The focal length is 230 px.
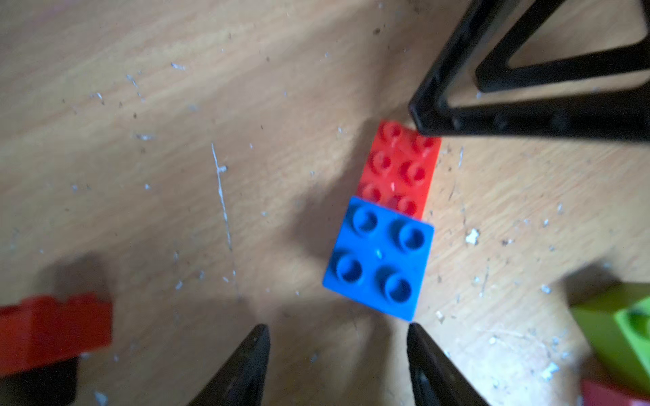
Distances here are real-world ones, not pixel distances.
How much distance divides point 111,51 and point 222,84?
8.4 cm

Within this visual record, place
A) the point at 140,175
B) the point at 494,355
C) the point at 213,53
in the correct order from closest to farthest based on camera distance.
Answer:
the point at 494,355
the point at 140,175
the point at 213,53

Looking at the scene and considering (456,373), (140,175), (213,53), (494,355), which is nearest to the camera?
(456,373)

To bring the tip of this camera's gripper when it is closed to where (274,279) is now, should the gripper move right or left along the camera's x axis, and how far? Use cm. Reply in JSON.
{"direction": "left", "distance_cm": 2.9}

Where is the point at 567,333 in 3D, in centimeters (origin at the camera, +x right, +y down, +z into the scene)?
(10.9, 5.6, 10.6)

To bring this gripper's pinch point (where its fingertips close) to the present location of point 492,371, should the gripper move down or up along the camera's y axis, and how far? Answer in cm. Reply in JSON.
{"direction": "down", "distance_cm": 2.0}

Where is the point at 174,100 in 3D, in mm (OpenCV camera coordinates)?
(-99, -62, 143)

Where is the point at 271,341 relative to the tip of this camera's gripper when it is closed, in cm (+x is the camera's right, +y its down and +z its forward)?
(-2.9, 1.0, 1.2)

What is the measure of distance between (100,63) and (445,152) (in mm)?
229

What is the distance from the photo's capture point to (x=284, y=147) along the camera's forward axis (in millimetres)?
133

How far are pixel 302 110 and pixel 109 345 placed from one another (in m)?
0.150

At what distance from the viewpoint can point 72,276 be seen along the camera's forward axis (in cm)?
11.7

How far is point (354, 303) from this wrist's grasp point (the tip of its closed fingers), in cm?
2.0

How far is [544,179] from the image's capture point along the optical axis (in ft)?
0.410

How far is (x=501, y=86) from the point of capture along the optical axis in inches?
5.02

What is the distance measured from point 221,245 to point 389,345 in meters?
0.095

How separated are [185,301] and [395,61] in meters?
0.177

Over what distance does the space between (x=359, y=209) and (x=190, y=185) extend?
10.0cm

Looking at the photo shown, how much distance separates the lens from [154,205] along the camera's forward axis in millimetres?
126

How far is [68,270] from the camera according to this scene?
4.65 inches

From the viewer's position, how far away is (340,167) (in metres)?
0.129

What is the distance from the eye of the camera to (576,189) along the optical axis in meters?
0.123

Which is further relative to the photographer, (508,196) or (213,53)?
(213,53)

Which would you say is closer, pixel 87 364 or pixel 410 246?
pixel 410 246

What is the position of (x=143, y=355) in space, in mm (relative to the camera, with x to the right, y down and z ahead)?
(-89, 66, 107)

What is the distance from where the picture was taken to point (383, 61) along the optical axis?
14.7cm
